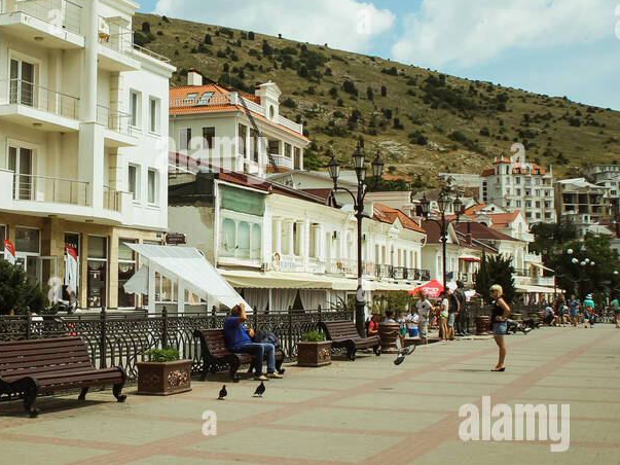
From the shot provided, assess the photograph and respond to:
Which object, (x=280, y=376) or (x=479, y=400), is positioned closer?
(x=479, y=400)

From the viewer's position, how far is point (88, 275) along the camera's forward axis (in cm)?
3472

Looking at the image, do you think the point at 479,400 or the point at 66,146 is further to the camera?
the point at 66,146

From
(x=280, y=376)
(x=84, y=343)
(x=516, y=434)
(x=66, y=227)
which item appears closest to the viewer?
(x=516, y=434)

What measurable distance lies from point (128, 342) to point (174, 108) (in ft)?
141

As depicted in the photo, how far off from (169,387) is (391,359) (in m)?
10.6

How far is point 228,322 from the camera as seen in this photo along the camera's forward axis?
17666mm

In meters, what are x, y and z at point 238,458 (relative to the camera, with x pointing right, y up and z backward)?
(-0.74, -2.27, -9.28)

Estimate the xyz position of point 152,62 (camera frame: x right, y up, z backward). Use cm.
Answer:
(-691, 747, -3952)

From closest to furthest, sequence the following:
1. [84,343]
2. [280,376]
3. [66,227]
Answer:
[84,343] → [280,376] → [66,227]

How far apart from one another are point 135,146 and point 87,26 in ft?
18.8

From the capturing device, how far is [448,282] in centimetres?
5020

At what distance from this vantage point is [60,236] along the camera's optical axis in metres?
32.8

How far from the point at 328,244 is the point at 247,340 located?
108 feet

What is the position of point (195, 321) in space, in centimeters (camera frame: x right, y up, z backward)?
(-226, -175, -1795)

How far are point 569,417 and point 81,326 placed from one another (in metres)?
7.58

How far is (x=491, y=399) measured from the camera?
1504 cm

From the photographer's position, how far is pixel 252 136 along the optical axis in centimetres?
5887

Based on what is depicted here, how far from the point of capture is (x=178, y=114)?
187 ft

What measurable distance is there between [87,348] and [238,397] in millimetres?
2559

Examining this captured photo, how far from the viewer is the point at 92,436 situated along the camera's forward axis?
10404 mm

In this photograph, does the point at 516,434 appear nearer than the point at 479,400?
Yes

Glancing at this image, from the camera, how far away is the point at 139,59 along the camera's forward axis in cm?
3851
